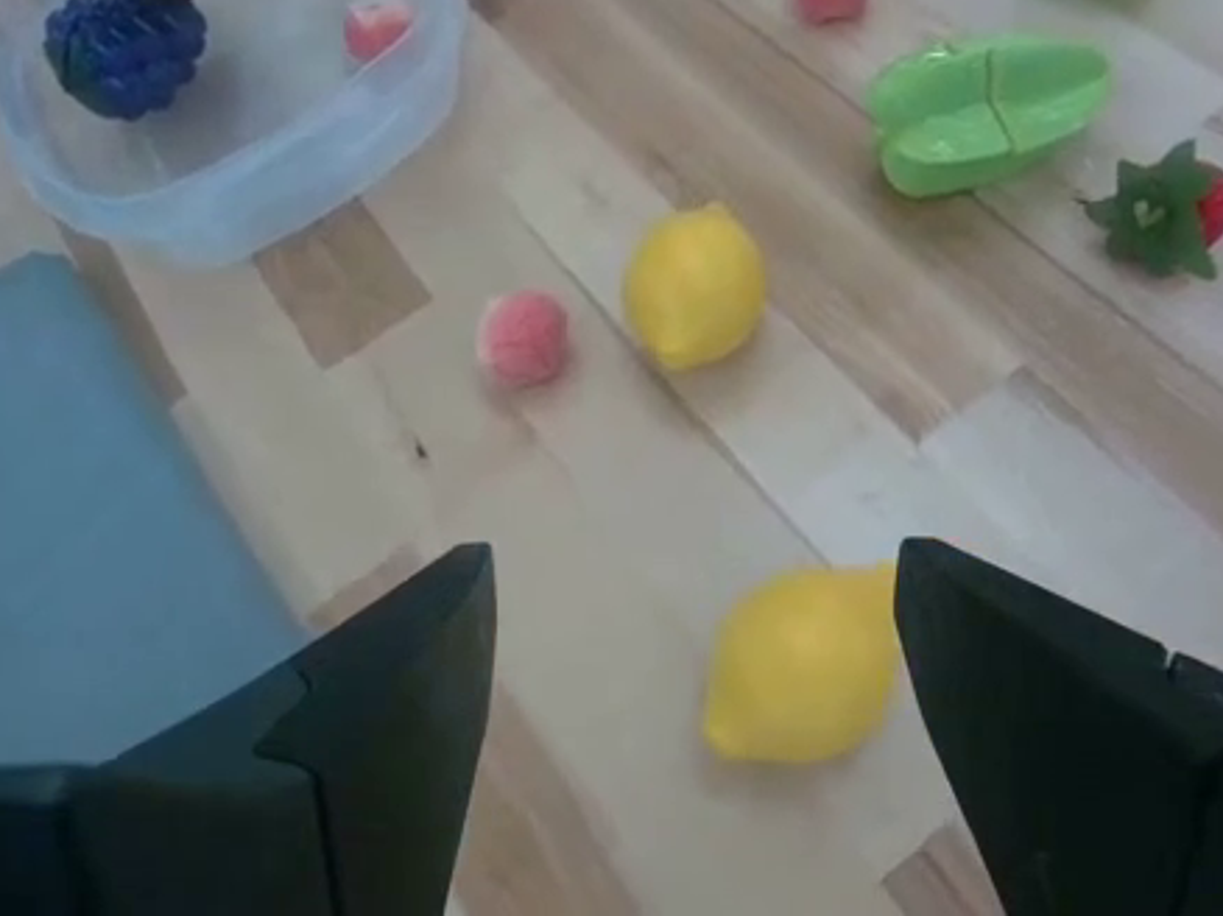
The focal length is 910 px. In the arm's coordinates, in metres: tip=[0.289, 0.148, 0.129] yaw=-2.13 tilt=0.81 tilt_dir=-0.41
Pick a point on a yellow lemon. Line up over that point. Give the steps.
Yellow lemon: at (802, 663)
Going straight down, the gripper lands at: (733, 706)
Error right in the picture ≈ 0.016 m
Error up in the picture ≈ 0.009 m
Picture right, in the arm's axes = (cos(yaw), sin(yaw)) = (cos(-2.13), sin(-2.13)) = (-0.531, -0.848)
Picture up, in the arm's axes = (-sin(yaw), cos(yaw)) = (0.848, -0.531)
Move = error right · picture right + error up · picture up = 0.016 · (-0.531, -0.848) + 0.009 · (0.848, -0.531) = (-0.001, -0.018) m
Target = tip + move = (0.289, 0.148) + (-0.001, -0.018) = (0.288, 0.130) m
Distance to move = √((-0.001)² + (-0.018)²) = 0.018 m
Lined up before the move (within 0.02 m)? 0.018 < 0.02, so yes
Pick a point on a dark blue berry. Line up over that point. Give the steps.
Dark blue berry: at (127, 48)
Going straight down, the gripper lands at: (733, 706)
Error right in the picture ≈ -0.220 m
Error up in the picture ≈ 0.247 m
Picture right, in the arm's axes = (cos(yaw), sin(yaw)) = (cos(-2.13), sin(-2.13)) = (-0.531, -0.848)
Picture up, in the arm's axes = (-sin(yaw), cos(yaw)) = (0.848, -0.531)
Move = error right · picture right + error up · picture up = -0.220 · (-0.531, -0.848) + 0.247 · (0.848, -0.531) = (0.326, 0.055) m
Target = tip + move = (0.289, 0.148) + (0.326, 0.055) = (0.615, 0.203) m
Distance to move = √(0.326² + 0.055²) = 0.331 m
Lined up before the move (within 0.02 m)? 0.331 ≥ 0.02, so no
